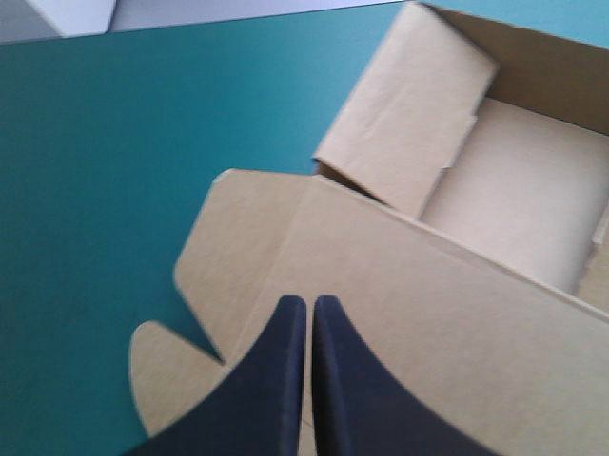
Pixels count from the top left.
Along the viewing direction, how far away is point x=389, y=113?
Approx. 38.2 cm.
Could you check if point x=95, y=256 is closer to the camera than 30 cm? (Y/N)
N.
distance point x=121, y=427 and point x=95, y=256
Approx. 17.8 cm.
